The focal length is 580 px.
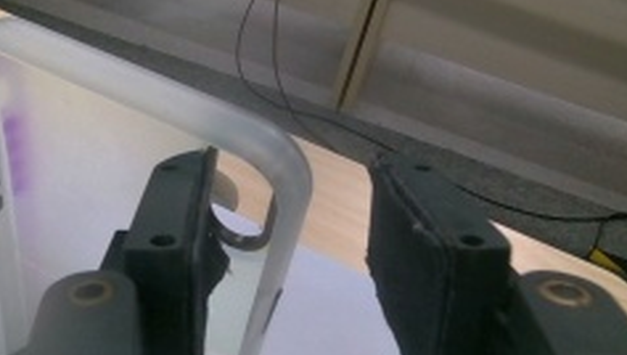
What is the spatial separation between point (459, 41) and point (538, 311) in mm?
1353

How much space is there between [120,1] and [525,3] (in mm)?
1164

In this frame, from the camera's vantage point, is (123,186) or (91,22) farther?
(91,22)

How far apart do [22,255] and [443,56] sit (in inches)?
52.42

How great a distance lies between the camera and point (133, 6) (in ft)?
5.647

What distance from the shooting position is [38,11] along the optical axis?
159.7cm

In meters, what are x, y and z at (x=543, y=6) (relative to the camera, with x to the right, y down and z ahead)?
(0.472, -0.356, 1.254)

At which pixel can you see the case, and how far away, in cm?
(117, 152), 10.0 cm

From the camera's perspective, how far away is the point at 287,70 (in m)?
1.600

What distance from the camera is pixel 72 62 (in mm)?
100

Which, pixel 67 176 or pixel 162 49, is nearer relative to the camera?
pixel 67 176

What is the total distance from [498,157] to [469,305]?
1.617 m

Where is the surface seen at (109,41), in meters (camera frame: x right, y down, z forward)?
(-0.580, -0.388, 1.565)

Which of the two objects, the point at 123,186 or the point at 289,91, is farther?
the point at 289,91

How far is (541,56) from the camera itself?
1.318 meters

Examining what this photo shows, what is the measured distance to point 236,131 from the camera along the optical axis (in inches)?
3.90

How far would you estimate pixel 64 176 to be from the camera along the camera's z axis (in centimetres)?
11.8

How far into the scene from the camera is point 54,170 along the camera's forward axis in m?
0.123
